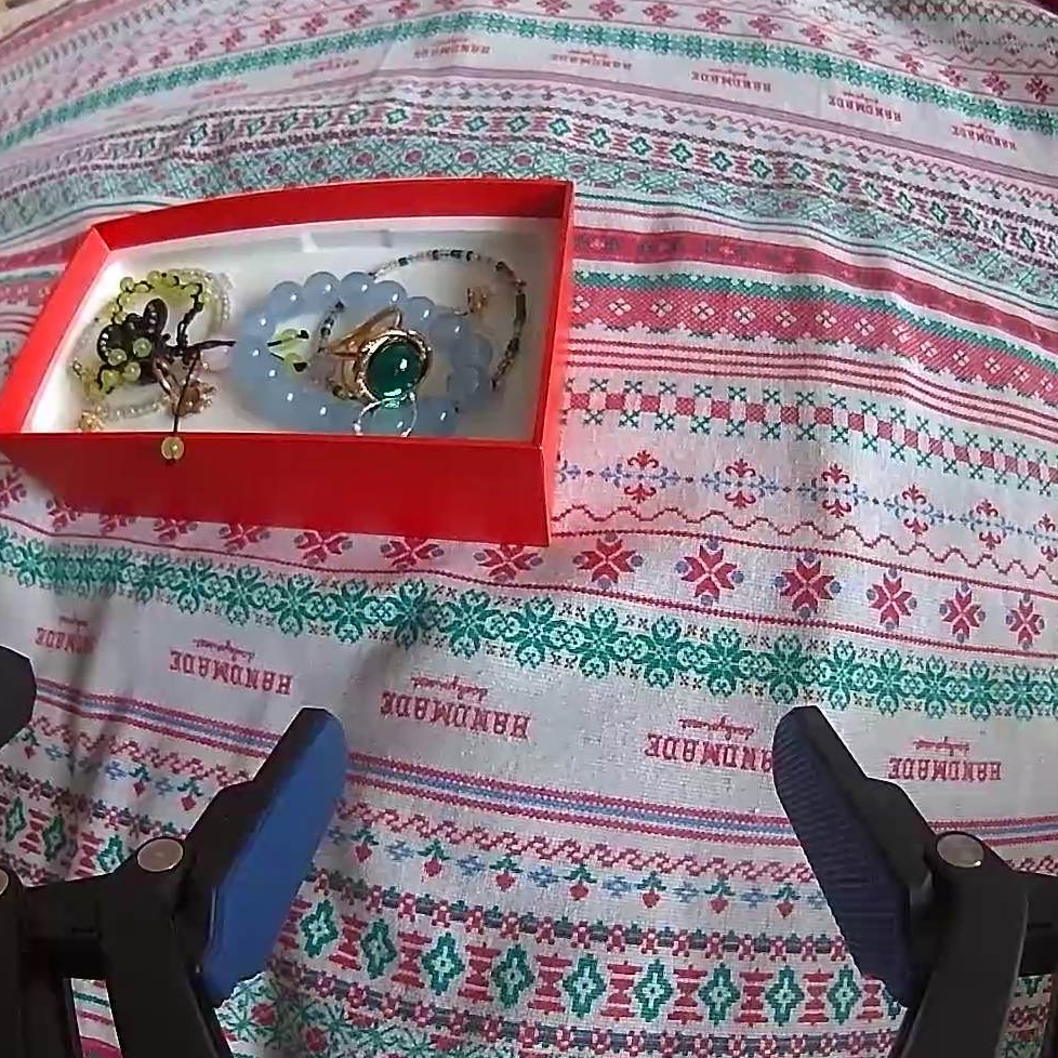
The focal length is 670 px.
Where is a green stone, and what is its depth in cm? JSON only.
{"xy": [395, 366], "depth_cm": 16.5}
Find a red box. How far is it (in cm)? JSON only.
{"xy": [424, 488], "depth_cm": 16.5}
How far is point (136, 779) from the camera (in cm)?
16.4
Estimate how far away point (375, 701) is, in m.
0.17
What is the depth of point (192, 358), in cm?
17.1
